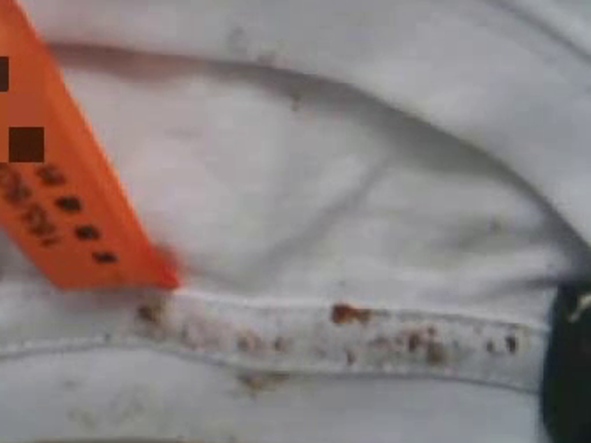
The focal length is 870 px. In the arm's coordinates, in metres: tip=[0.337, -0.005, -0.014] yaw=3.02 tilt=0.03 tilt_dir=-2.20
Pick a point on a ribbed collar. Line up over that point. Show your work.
Ribbed collar: pixel (223, 350)
Spot straight below the gripper: (212, 322)
Error right in the picture ≈ 0.002 m
Error up in the picture ≈ -0.005 m
Picture right, in the arm's axes = (cos(yaw), sin(yaw)) = (cos(3.02), sin(3.02)) = (-0.993, 0.121)
Picture up, in the arm's axes = (-sin(yaw), cos(yaw)) = (-0.121, -0.993)
Move = error right × picture right + error up × picture up = 0.002 × (-0.993, 0.121) + (-0.005) × (-0.121, -0.993) = (-0.001, 0.005) m
Target = tip + move = (0.337, -0.005) + (-0.001, 0.005) = (0.336, 0.000) m
Length of the move = √((-0.001)² + 0.005²) = 0.005 m
Lined up to begin with (within 0.02 m)? 0.005 < 0.02, so yes
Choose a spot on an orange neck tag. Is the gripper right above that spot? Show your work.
Orange neck tag: pixel (22, 136)
Spot straight below the gripper: (212, 322)
Error right in the picture ≈ -0.023 m
Error up in the picture ≈ 0.032 m
Picture right, in the arm's axes = (cos(yaw), sin(yaw)) = (cos(3.02), sin(3.02)) = (-0.993, 0.121)
Picture up, in the arm's axes = (-sin(yaw), cos(yaw)) = (-0.121, -0.993)
Move = error right × picture right + error up × picture up = -0.023 × (-0.993, 0.121) + 0.032 × (-0.121, -0.993) = (0.019, -0.035) m
Target = tip + move = (0.337, -0.005) + (0.019, -0.035) = (0.356, -0.040) m
Length of the move = √(0.019² + (-0.035)²) = 0.040 m
Lined up (within 0.02 m)? 0.040 ≥ 0.02, so no
